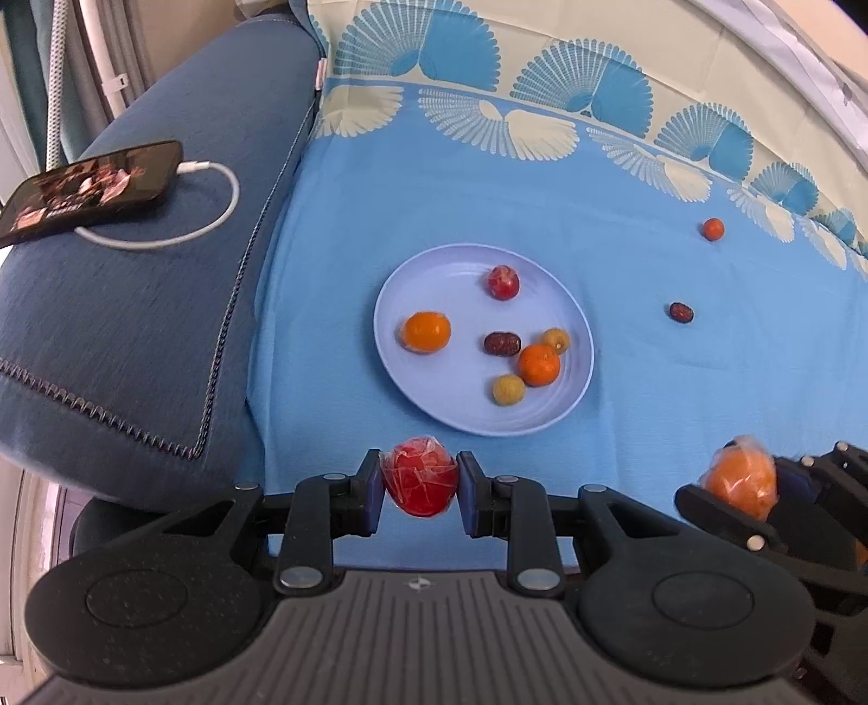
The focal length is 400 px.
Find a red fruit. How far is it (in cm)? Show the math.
Location: (502, 277)
Edge pixels: (503, 265), (503, 300)
Size in the image = 300 - 265 = 35 px
Actual size: about 3.3 cm
Distance = focal length * actual size / size in the image = 400 * 3.3 / 35 = 37.7 cm
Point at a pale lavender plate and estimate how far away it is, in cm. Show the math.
Location: (447, 383)
Edge pixels: (381, 288), (585, 390)
Size in the image = sqrt((585 - 381)^2 + (390 - 288)^2) = 228 px
Actual size: about 19.5 cm
Distance = focal length * actual size / size in the image = 400 * 19.5 / 228 = 34.2 cm
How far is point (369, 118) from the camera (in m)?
0.53
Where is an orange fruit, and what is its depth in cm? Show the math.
Location: (537, 360)
Edge pixels: (538, 344), (538, 386)
Size in the image = 386 - 344 = 42 px
Actual size: about 3.5 cm
Distance = focal length * actual size / size in the image = 400 * 3.5 / 42 = 33.3 cm
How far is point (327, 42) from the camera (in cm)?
45.4
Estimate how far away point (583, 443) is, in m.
0.32
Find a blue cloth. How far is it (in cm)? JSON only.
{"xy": [766, 360], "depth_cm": 39.4}
